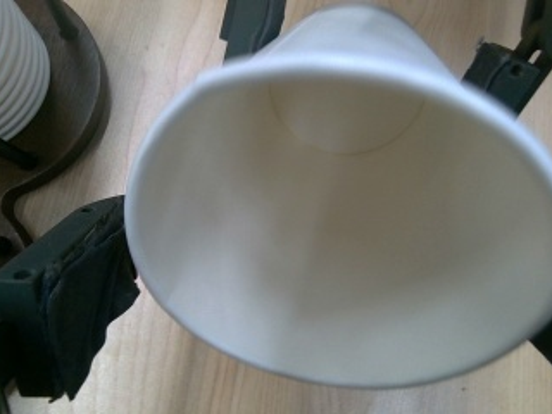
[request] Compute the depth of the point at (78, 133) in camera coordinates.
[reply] 164 millimeters.
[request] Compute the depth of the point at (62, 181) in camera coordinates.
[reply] 169 millimeters.
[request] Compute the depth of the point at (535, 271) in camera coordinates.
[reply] 65 millimeters.
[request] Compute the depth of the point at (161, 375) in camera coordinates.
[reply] 158 millimeters.
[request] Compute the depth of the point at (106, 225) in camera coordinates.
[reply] 77 millimeters.
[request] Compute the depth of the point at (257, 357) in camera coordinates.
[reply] 82 millimeters.
